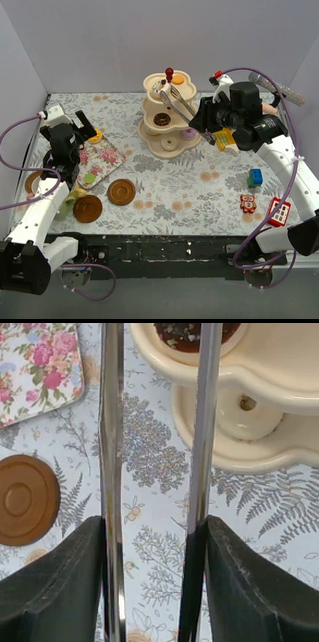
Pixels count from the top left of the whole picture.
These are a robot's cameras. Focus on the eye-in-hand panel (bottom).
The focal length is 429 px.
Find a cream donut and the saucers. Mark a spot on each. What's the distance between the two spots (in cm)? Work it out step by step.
Cream donut: at (245, 411), depth ≈ 41.1 cm
Saucers: at (19, 498), depth ≈ 50.8 cm
Gap across the image ≈ 26.5 cm
Depth gap = 50.8 - 41.1 = 9.7 cm
Straight-line distance = sqrt(gap across the image^2 + depth gap^2) = sqrt(26.5^2 + 9.7^2) = 28.2 cm
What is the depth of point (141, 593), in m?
0.45
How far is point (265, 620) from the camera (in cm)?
6.4
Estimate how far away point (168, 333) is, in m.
0.30
